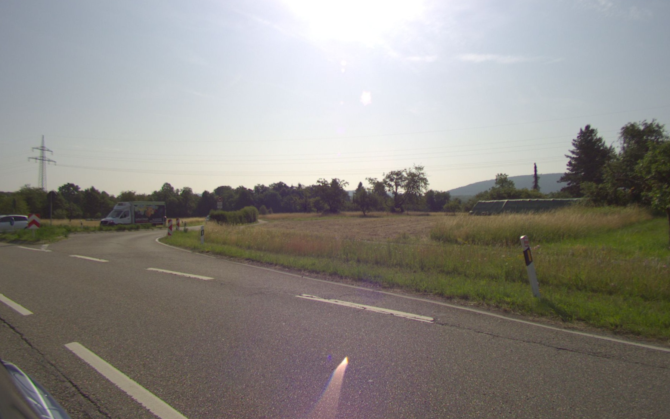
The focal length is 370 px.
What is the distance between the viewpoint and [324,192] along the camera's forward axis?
73.1m

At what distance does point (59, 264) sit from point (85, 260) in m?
0.99

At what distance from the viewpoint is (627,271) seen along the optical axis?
7.28 meters

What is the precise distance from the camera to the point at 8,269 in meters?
10.4

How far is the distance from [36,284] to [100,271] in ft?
5.75

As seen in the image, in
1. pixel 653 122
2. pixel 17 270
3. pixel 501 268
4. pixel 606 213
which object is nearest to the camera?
pixel 501 268

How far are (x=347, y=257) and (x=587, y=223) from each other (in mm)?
15141

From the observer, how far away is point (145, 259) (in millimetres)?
12259

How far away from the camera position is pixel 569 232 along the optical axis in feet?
59.7

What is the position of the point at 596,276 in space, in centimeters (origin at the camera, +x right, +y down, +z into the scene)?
(510, 126, 731)

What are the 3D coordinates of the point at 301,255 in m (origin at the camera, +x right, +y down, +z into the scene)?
(-1.20, 1.59, 13.20)

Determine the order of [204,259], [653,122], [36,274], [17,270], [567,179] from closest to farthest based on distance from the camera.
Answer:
[36,274]
[17,270]
[204,259]
[653,122]
[567,179]

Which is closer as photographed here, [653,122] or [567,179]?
[653,122]

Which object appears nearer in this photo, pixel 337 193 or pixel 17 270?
pixel 17 270

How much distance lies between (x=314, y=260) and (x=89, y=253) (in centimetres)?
956

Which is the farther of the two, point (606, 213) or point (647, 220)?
point (606, 213)

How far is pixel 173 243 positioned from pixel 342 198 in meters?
54.7

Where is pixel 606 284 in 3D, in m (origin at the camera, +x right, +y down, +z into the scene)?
(5.00, 1.33, 6.90)

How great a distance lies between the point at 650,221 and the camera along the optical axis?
81.6 feet

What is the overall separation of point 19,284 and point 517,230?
16280mm

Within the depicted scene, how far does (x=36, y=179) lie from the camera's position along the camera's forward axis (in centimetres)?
1938

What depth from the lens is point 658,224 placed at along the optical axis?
72.8 ft

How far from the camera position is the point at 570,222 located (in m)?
18.5
